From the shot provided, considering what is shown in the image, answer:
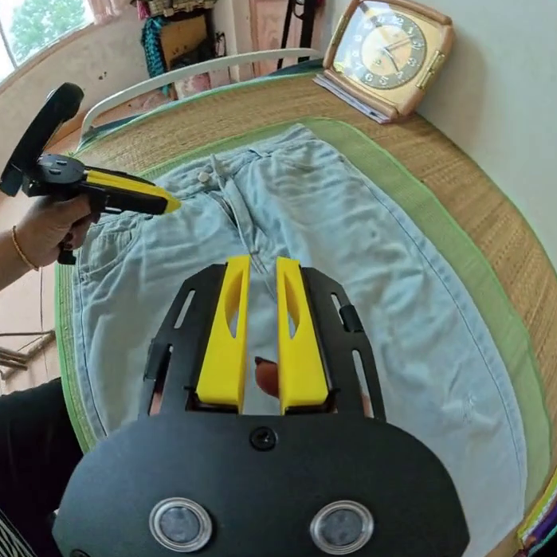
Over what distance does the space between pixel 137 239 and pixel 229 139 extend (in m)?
0.289

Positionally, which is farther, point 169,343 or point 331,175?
point 331,175

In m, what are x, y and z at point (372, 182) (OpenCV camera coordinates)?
(0.186, -0.185, 0.388)

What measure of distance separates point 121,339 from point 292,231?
0.287 meters

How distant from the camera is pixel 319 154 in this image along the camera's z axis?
1.318ft

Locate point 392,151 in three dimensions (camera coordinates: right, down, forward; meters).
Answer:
(0.271, -0.290, 0.429)

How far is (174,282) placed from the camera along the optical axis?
0.288 meters

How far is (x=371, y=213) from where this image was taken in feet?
1.143

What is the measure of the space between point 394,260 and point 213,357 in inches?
12.84

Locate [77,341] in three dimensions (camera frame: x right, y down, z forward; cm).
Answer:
(-29.2, 9.8, 23.7)

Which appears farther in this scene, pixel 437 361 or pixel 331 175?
pixel 331 175

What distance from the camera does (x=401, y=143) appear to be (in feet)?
1.458

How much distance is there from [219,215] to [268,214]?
0.077m

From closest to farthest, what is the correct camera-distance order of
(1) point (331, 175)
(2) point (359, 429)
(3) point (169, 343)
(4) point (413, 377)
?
(2) point (359, 429) → (3) point (169, 343) → (4) point (413, 377) → (1) point (331, 175)

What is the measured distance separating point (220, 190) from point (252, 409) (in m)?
0.335

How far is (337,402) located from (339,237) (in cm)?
29.2

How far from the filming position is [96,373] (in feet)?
0.738

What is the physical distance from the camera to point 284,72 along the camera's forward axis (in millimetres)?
589

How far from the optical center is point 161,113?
470mm

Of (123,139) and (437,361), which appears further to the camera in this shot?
(123,139)

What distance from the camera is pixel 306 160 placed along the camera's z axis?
38.9 centimetres

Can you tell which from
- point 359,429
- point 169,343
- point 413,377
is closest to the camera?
point 359,429

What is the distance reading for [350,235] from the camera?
0.329m
